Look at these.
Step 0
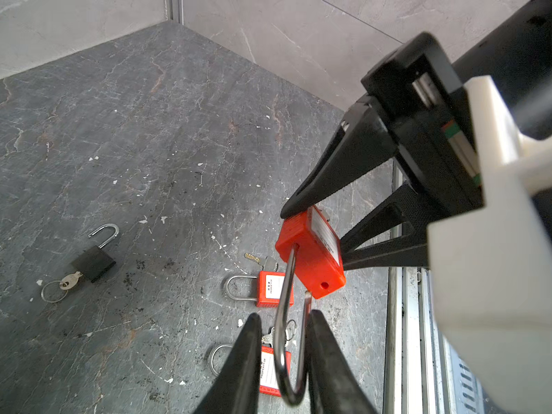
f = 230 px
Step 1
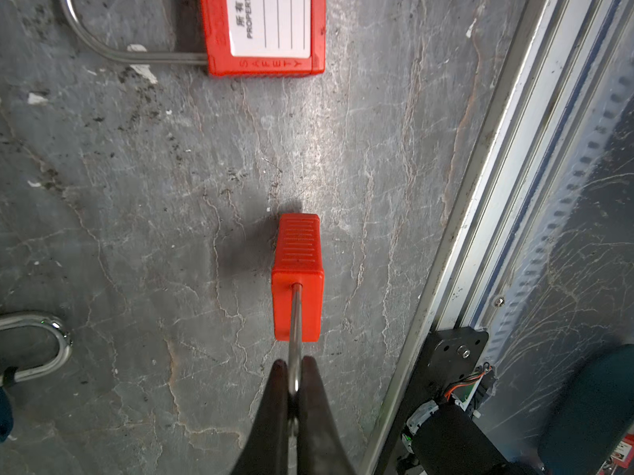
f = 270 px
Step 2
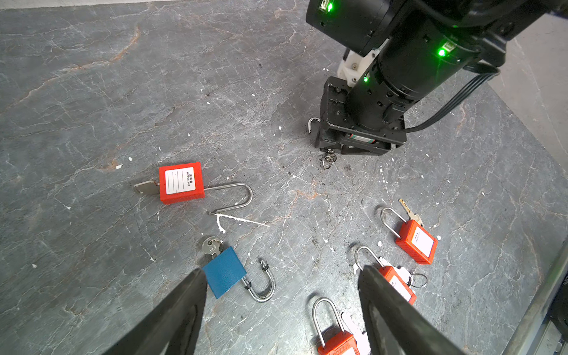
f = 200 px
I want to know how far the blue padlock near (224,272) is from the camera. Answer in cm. 21.5
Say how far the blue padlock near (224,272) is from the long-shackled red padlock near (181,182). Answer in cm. 10.6
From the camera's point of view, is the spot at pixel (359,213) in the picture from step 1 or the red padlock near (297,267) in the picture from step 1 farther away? spot at pixel (359,213) in the picture from step 1
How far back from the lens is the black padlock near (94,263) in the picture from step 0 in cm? 27.3
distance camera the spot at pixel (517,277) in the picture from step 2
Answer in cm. 32.6
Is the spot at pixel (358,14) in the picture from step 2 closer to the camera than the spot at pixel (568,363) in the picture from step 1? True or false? true
